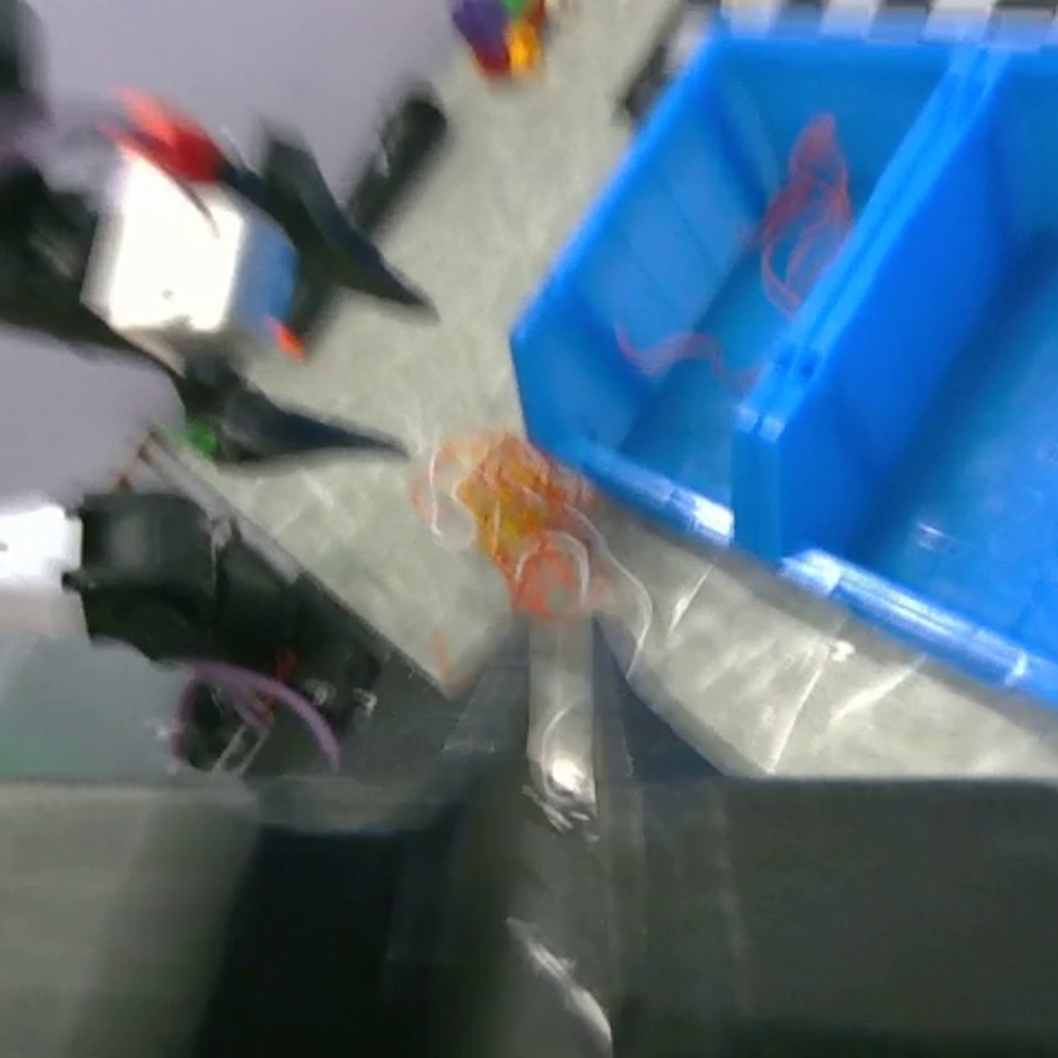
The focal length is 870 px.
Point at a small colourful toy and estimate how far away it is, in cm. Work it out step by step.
Position in the image: (512, 45)
Opposite edges: (466, 39), (541, 39)
Size in pixels = 541 - 466 = 75 px
Physical size ~ 6.3 cm
Depth = focal length * physical size / size in pixels = 870 * 6.3 / 75 = 73.1 cm
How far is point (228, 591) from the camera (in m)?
0.524
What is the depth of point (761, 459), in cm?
35.2
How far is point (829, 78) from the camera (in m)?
0.435
